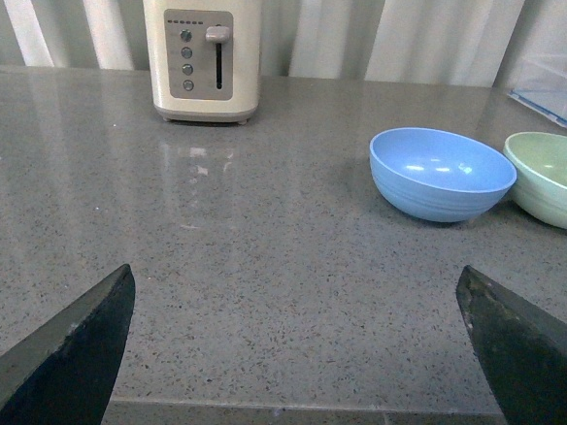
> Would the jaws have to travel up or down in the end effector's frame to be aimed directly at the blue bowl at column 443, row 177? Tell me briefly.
The gripper should go down.
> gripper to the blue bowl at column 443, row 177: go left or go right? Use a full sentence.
To center on the blue bowl at column 443, row 177, the arm must translate right.
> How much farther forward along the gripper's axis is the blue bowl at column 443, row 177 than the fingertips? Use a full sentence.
Measured along the approach axis, the fingertips are short of the blue bowl at column 443, row 177 by 301 mm.
